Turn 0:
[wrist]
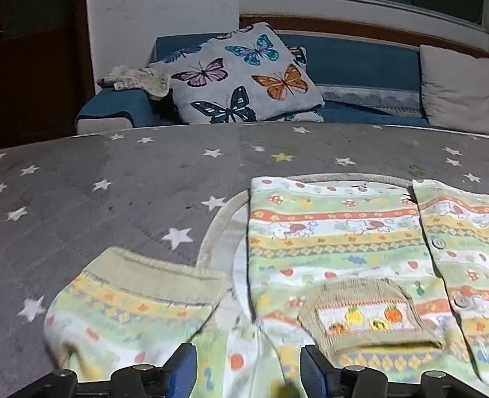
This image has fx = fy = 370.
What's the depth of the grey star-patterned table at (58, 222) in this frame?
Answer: 12.2 in.
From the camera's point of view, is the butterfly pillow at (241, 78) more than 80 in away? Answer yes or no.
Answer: No.
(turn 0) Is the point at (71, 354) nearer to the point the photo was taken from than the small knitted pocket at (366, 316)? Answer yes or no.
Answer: Yes.
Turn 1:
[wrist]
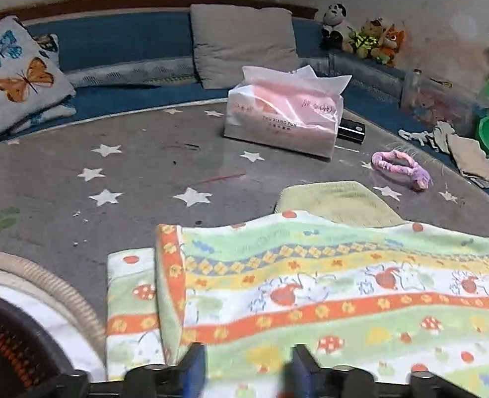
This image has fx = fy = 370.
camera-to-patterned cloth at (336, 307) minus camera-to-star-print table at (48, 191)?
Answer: -3.9 in.
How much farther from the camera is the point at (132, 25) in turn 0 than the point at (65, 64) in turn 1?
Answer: 10.7 in.
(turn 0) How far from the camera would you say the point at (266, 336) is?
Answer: 8.2 in.
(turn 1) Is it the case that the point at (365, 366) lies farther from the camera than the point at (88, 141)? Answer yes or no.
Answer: No.
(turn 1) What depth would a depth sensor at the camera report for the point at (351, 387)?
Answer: 3.3 in.
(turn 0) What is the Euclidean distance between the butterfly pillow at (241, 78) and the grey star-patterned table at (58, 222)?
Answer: 50.0 in.
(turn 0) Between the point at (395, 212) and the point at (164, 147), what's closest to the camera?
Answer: The point at (395, 212).
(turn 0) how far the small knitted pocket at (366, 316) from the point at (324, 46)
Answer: 69.9 in.
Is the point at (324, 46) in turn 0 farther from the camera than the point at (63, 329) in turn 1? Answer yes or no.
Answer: Yes.
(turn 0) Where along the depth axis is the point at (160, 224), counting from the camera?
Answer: 12.0 in.
